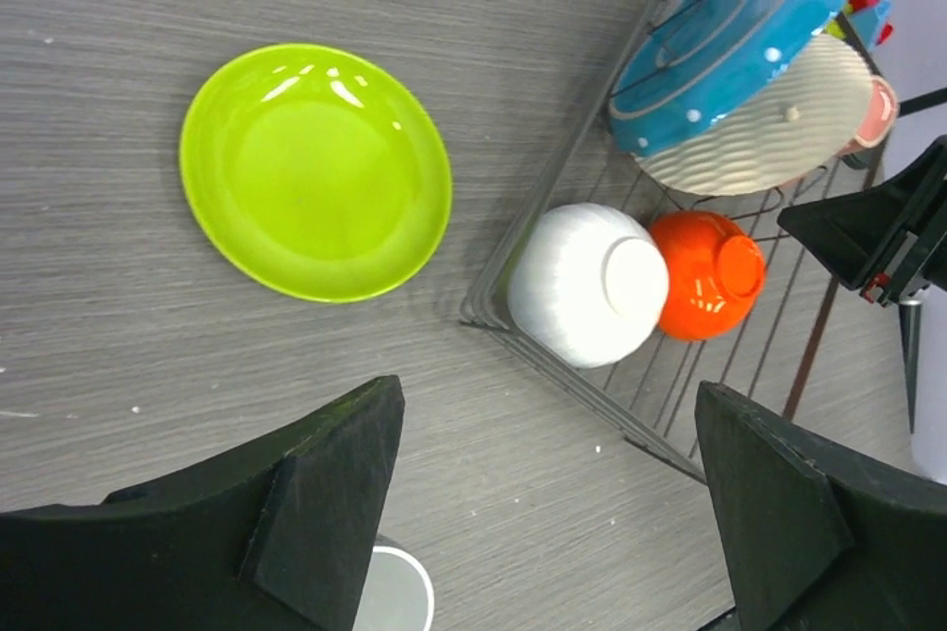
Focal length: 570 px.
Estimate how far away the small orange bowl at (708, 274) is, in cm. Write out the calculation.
Physical span ~ 9.7 cm
Edges: (703, 212), (716, 334)
Apparent span = sqrt((716 - 703)**2 + (334 - 212)**2) = 123 px
Distance = focal length * physical span / apparent span = 570 * 9.7 / 123 = 45.0 cm
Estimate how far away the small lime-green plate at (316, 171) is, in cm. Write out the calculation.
Physical span ~ 15.0 cm
Edges: (248, 274), (383, 71)
Apparent span = sqrt((383 - 248)**2 + (274 - 71)**2) = 244 px
Distance = focal length * physical span / apparent span = 570 * 15.0 / 244 = 35.0 cm
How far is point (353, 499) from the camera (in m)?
0.115
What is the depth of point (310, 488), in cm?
9.4
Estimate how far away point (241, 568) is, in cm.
7.4
